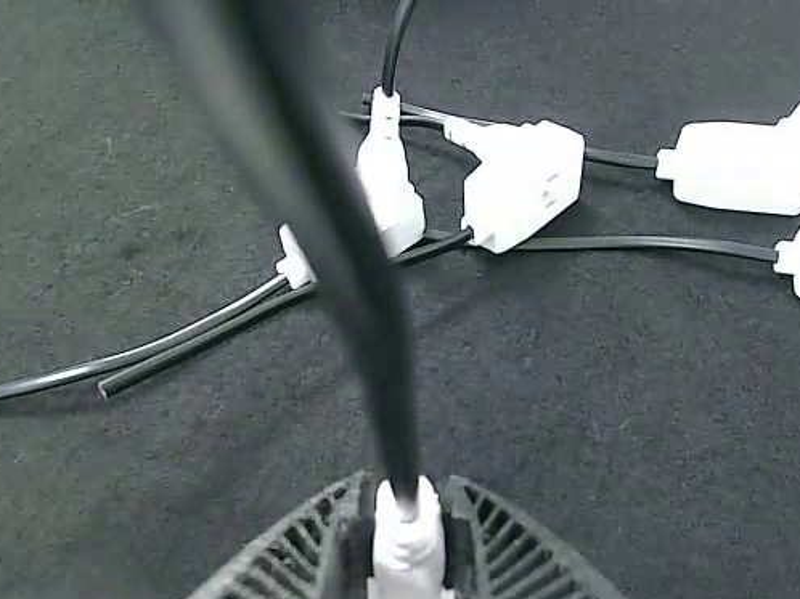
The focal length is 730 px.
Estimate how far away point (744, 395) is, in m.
0.24
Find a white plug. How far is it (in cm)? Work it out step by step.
Position in the image: (404, 585)
Edge pixels: (371, 558), (444, 558)
Size in pixels = 444 − 371 = 73 px
Actual size ≈ 1.2 cm
Distance from the camera = focal length × actual size ÷ size in pixels = 730 × 1.2 ÷ 73 = 12.0 cm
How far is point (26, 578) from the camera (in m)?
0.22
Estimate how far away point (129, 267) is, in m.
0.28
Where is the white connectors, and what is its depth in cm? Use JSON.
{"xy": [747, 159], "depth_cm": 26.4}
